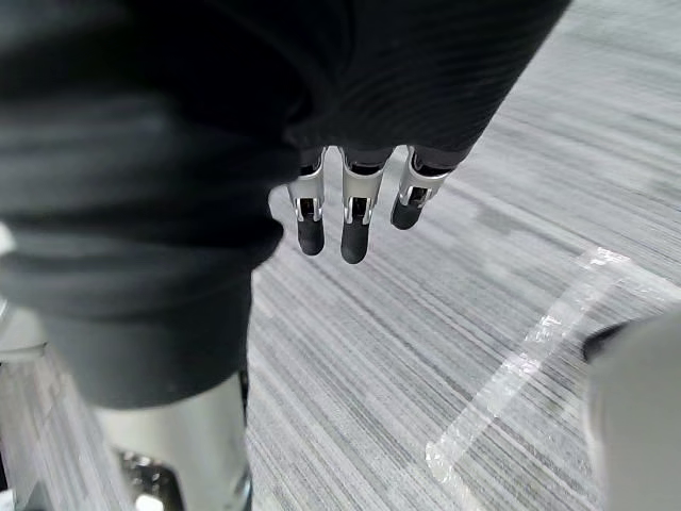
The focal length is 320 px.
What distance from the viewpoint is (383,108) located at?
70 mm

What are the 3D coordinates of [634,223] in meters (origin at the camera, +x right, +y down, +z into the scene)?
(0.420, -0.066, 0.438)

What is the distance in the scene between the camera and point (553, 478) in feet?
1.434

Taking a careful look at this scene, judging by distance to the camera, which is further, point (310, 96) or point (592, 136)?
point (592, 136)

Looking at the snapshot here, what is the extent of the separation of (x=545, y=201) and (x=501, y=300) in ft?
0.552

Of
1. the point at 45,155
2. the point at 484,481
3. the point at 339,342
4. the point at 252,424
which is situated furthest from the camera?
the point at 252,424

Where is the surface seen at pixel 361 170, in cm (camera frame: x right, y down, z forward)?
(1.1, -3.8, 12.1)

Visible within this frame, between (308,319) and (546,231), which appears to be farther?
(308,319)

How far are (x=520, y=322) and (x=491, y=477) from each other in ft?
0.771

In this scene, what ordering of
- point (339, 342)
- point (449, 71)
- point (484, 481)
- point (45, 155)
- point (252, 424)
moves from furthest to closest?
point (252, 424) → point (339, 342) → point (484, 481) → point (449, 71) → point (45, 155)

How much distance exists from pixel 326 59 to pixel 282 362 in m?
0.705

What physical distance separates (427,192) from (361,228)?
3.6 cm

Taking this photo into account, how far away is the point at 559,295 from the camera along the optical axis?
0.469 metres

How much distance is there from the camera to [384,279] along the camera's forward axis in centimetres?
61.2

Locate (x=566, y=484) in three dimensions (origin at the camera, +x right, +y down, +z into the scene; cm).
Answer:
(31.9, 29.0, 42.9)

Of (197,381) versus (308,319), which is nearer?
(197,381)

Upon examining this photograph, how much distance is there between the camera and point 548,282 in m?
0.479

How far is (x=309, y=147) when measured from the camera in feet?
0.255

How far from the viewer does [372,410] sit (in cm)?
58.1

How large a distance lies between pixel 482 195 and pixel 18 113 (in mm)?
599

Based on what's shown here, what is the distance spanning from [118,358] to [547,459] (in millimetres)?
575

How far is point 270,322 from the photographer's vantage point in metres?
0.746

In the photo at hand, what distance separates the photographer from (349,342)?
62.9 cm
